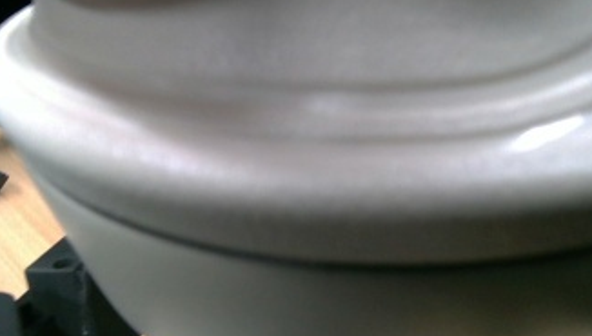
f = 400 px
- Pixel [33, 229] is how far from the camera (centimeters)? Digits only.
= 32.5
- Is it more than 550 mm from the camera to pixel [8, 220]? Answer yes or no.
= no
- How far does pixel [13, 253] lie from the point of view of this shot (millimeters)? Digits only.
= 305
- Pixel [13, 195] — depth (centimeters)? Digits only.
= 36.2
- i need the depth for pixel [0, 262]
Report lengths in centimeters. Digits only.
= 29.9
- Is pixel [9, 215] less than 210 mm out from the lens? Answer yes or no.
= no
